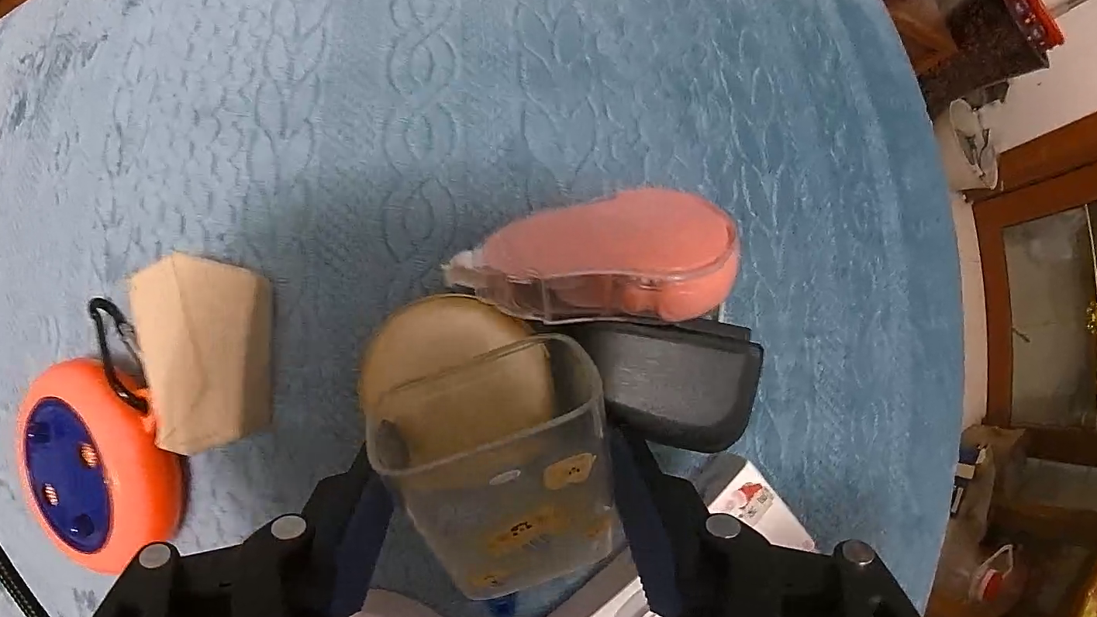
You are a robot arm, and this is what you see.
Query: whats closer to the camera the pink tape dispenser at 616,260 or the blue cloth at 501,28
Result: the pink tape dispenser
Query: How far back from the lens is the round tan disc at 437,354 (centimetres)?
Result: about 12.5 cm
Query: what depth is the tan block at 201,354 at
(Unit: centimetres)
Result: about 11.5 cm
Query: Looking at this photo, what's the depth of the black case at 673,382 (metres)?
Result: about 0.122 m
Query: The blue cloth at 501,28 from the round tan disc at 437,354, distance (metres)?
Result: about 0.116 m
